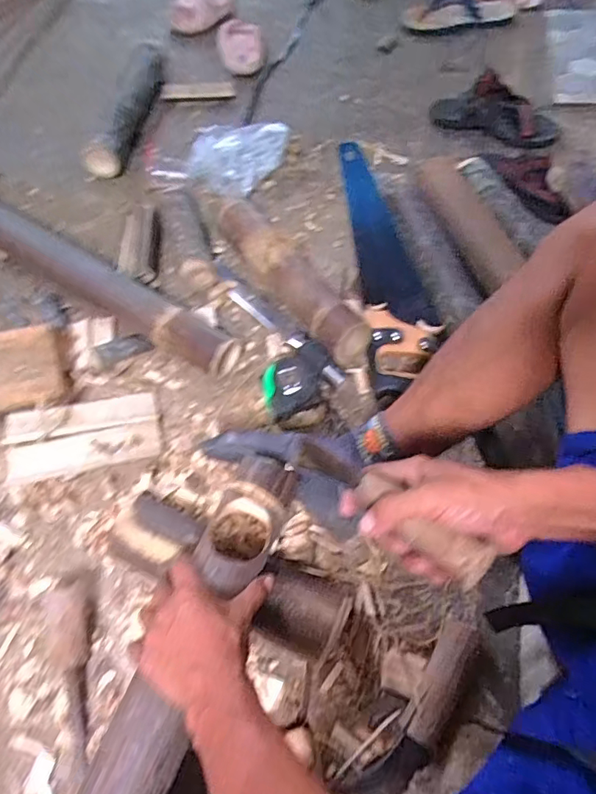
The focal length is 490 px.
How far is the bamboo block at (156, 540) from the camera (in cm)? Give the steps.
Endpoints: (121, 510), (192, 549)
Real span: about 9.5 cm
Apparent span = sqrt((192 - 121)^2 + (549 - 510)^2) = 81 px
Distance from the camera = focal length * real span / apparent span = 490 * 9.5 / 81 = 57.5 cm
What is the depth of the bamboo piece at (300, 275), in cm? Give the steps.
Endpoints: (219, 201), (366, 363)
Real span: about 34.0 cm
Apparent span = sqrt((366 - 219)^2 + (363 - 201)^2) = 219 px
Distance from the camera = focal length * real span / apparent span = 490 * 34.0 / 219 = 76.1 cm
